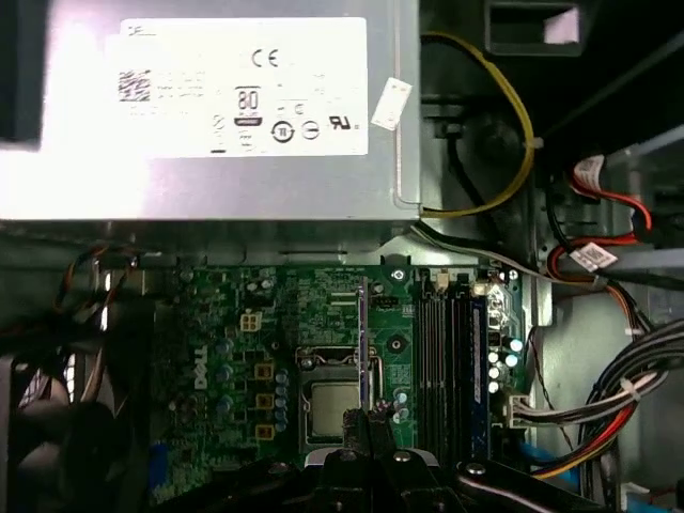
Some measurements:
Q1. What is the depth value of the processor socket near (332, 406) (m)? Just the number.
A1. 0.256

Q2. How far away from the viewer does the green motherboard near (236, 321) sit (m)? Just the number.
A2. 0.264

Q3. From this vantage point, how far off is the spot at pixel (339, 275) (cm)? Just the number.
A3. 26.6

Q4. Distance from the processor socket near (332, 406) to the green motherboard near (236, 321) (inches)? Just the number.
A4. 3.1

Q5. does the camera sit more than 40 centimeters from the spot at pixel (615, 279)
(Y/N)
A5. N

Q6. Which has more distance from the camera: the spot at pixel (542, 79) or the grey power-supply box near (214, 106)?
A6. spot at pixel (542, 79)

